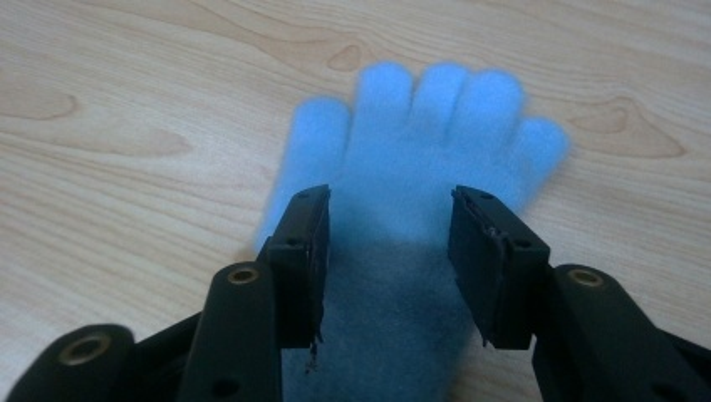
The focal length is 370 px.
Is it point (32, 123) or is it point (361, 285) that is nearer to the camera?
point (361, 285)

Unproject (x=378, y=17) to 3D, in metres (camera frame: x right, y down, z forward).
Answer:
(0.010, -0.077, 0.153)

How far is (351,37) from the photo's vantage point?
0.15m

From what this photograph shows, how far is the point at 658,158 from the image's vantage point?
12.5 centimetres

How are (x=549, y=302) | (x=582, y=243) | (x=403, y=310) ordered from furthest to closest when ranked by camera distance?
(x=582, y=243)
(x=403, y=310)
(x=549, y=302)

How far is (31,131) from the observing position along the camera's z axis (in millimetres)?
135

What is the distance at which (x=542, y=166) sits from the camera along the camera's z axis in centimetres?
11.8

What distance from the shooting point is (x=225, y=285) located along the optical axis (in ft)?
0.22

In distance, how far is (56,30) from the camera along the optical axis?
0.507 feet

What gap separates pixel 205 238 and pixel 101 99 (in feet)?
0.25

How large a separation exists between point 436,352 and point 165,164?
0.11 metres

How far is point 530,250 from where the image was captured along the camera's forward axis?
68 millimetres

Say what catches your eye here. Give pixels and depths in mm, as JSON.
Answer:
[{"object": "fluffy blue glove", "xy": [436, 126], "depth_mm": 110}]

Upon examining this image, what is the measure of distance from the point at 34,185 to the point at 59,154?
0.01m

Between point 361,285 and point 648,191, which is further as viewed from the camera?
point 648,191

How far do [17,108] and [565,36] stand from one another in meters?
0.22

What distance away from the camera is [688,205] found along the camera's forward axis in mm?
118

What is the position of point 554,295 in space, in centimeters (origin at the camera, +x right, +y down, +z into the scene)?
(3.6, 1.7, 6.5)
